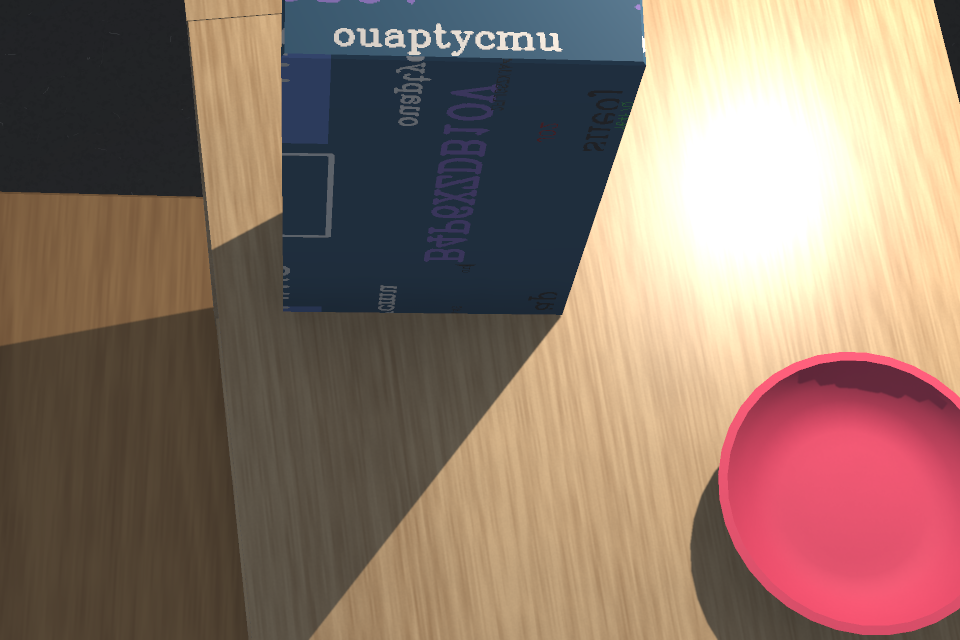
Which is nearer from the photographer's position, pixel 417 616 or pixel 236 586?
pixel 417 616

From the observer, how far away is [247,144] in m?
0.698

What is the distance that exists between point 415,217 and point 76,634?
39.9 centimetres

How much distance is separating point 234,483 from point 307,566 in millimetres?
309

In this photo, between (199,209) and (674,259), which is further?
(199,209)

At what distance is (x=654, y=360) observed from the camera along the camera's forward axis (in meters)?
0.682

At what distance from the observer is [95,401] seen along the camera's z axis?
38.10 inches

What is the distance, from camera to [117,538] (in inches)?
37.17

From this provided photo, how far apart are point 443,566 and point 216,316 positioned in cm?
35.5

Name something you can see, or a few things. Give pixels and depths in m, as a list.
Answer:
- box (448,149): 0.565 m

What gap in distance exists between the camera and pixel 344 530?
65.1cm

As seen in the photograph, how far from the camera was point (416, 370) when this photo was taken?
2.207 ft

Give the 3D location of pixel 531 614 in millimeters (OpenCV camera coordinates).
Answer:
(16, 94, 646)

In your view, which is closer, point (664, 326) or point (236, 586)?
point (664, 326)

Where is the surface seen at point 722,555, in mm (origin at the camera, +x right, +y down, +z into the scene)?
(79, 76, 659)

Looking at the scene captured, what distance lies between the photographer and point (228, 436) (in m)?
0.956

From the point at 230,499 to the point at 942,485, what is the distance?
15.58 inches

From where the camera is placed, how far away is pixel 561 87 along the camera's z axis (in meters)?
0.533
